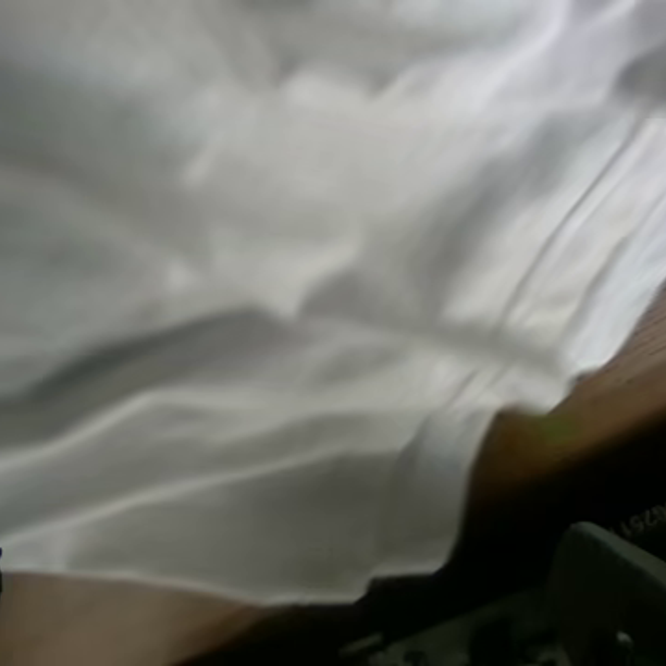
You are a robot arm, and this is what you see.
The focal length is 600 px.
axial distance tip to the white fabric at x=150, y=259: 4 in
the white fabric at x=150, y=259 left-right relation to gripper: Left
